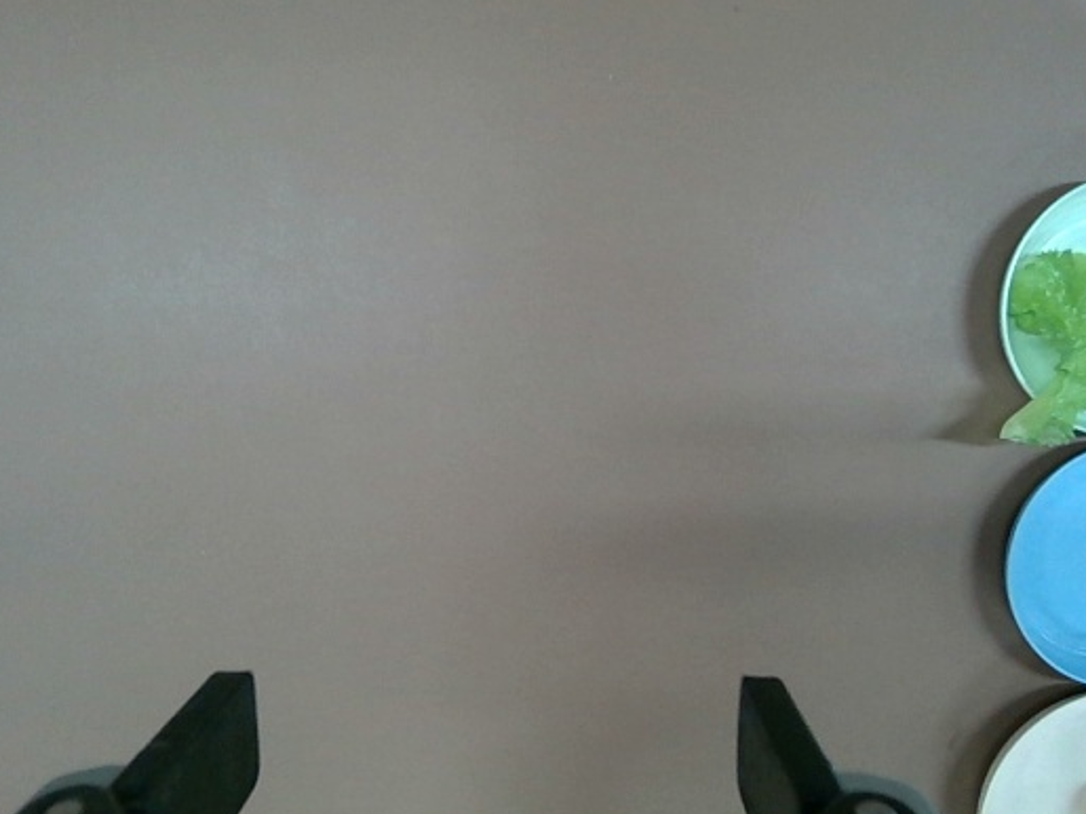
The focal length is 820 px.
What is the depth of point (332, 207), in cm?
60.5
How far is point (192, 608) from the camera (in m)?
0.63
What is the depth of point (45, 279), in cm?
60.2
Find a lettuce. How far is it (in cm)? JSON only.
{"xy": [1070, 294], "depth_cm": 61.9}
